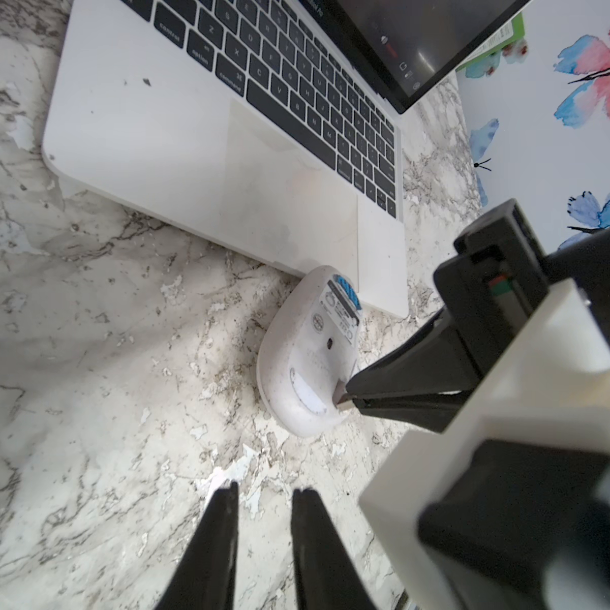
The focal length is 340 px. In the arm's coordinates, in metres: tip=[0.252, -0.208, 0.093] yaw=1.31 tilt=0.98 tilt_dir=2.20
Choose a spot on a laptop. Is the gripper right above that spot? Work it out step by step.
Laptop: pixel (224, 117)
Going straight down, the gripper lands at: (264, 504)
Error right in the picture ≈ 0.031 m (as if seen from straight overhead; perspective puts the point's pixel left of the landing spot)
Error up in the picture ≈ 0.181 m
Picture right, in the arm's axes = (cos(yaw), sin(yaw)) = (cos(1.31), sin(1.31)) = (0.258, 0.966)
Picture up, in the arm's axes = (-sin(yaw), cos(yaw)) = (-0.966, 0.258)
Move = error right × picture right + error up × picture up = 0.031 × (0.258, 0.966) + 0.181 × (-0.966, 0.258) = (-0.167, 0.077) m
New position = tip + move = (0.252, -0.208) + (-0.167, 0.077) = (0.085, -0.131) m
Length of the move = √((-0.167)² + 0.077²) = 0.184 m
Lined up (within 0.02 m)? 0.184 ≥ 0.02, so no
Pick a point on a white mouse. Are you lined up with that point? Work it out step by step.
White mouse: pixel (308, 348)
Going straight down, the gripper lands at: (264, 504)
Error right in the picture ≈ 0.075 m
Error up in the picture ≈ 0.052 m
Picture right, in the arm's axes = (cos(yaw), sin(yaw)) = (cos(1.31), sin(1.31)) = (0.258, 0.966)
Picture up, in the arm's axes = (-sin(yaw), cos(yaw)) = (-0.966, 0.258)
Move = error right × picture right + error up × picture up = 0.075 × (0.258, 0.966) + 0.052 × (-0.966, 0.258) = (-0.031, 0.086) m
New position = tip + move = (0.252, -0.208) + (-0.031, 0.086) = (0.221, -0.122) m
Length of the move = √((-0.031)² + 0.086²) = 0.091 m
Lined up (within 0.02 m)? 0.091 ≥ 0.02, so no
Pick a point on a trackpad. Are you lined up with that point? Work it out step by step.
Trackpad: pixel (288, 212)
Going straight down, the gripper lands at: (264, 504)
Error right in the picture ≈ 0.086 m
Error up in the picture ≈ 0.143 m
Picture right, in the arm's axes = (cos(yaw), sin(yaw)) = (cos(1.31), sin(1.31)) = (0.258, 0.966)
Picture up, in the arm's axes = (-sin(yaw), cos(yaw)) = (-0.966, 0.258)
Move = error right × picture right + error up × picture up = 0.086 × (0.258, 0.966) + 0.143 × (-0.966, 0.258) = (-0.116, 0.120) m
New position = tip + move = (0.252, -0.208) + (-0.116, 0.120) = (0.136, -0.088) m
Length of the move = √((-0.116)² + 0.120²) = 0.167 m
Lined up (within 0.02 m)? 0.167 ≥ 0.02, so no
